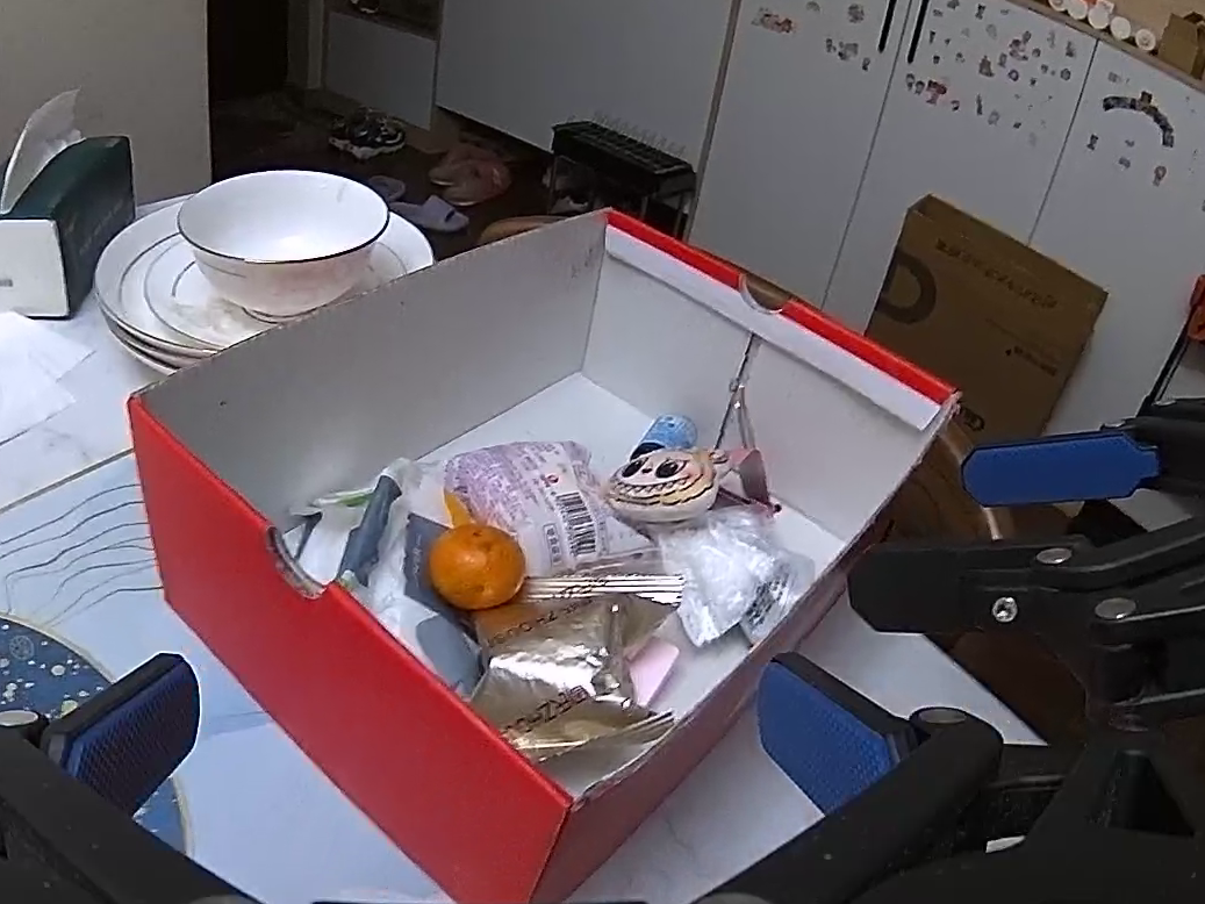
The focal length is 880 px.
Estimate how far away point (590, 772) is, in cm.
29.1
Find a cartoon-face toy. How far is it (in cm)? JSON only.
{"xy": [665, 485], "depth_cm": 36.1}
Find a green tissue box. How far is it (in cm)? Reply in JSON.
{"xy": [48, 237], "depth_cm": 47.7}
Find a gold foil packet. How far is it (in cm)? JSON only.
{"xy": [560, 679], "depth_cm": 29.2}
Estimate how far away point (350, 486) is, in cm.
41.2
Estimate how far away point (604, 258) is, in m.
0.47
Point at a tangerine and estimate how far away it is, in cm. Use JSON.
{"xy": [478, 564], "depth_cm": 32.7}
